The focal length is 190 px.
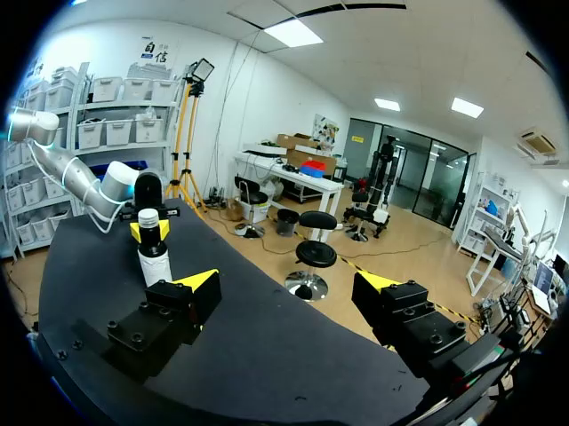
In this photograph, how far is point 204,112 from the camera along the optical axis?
2.069 meters

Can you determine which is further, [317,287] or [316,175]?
[316,175]

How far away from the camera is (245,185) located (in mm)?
1767

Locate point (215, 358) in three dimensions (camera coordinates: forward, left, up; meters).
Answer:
(0.239, 0.132, -0.261)

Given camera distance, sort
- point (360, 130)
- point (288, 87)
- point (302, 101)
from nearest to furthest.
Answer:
point (288, 87) → point (302, 101) → point (360, 130)

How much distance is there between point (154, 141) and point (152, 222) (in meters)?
1.734

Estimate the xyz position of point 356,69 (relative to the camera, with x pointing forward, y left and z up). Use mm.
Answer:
(2320, -1119, 2410)

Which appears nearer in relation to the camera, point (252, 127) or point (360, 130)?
point (252, 127)

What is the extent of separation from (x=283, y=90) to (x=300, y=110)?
67.5 cm

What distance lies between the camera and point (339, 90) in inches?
142.14

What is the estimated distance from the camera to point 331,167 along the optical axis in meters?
3.317

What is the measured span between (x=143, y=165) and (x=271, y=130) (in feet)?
7.288

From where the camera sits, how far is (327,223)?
1445 millimetres

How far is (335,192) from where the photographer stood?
6.270 ft

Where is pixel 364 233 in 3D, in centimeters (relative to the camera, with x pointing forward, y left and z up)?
(266.4, -114.0, -31.8)

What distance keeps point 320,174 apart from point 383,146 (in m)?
1.303

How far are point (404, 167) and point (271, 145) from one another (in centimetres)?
406.1

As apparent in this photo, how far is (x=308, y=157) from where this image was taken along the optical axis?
3.065 meters

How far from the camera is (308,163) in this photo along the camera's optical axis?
220.1 centimetres

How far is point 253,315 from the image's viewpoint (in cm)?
35.1

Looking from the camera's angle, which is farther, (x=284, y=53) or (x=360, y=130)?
(x=360, y=130)

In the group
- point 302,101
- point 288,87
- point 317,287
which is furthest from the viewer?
point 302,101

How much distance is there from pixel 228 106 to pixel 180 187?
1.373 m
